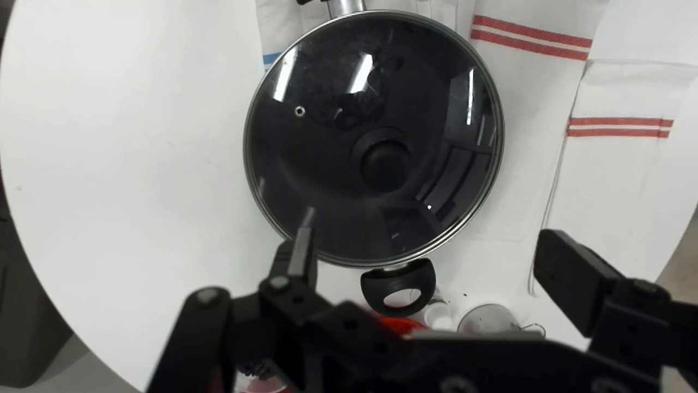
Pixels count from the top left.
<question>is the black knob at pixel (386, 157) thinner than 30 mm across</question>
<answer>No.</answer>
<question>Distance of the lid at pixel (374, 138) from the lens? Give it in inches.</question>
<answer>13.7 in.</answer>
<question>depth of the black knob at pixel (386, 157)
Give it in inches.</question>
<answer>13.2 in.</answer>
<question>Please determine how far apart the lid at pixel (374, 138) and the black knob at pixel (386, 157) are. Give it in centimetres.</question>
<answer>2.4 cm.</answer>
